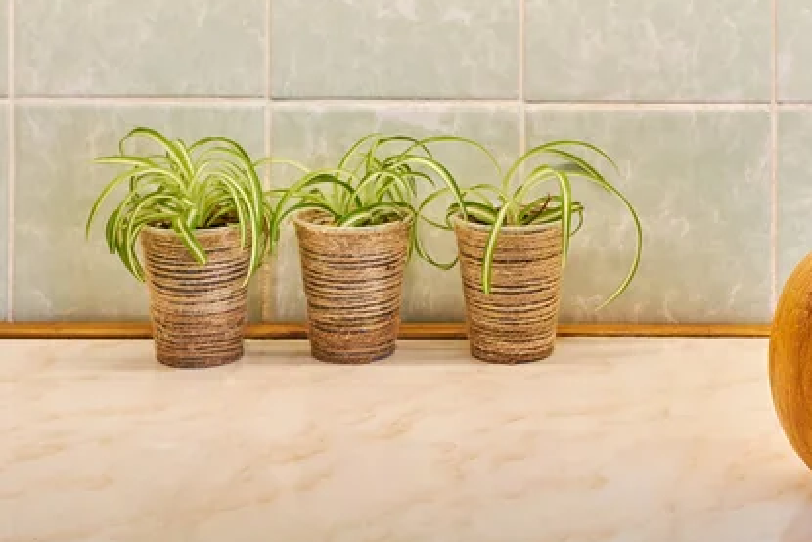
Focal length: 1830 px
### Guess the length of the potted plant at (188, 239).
0.18 meters

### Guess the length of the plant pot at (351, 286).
0.10 meters

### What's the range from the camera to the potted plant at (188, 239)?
1.35 meters

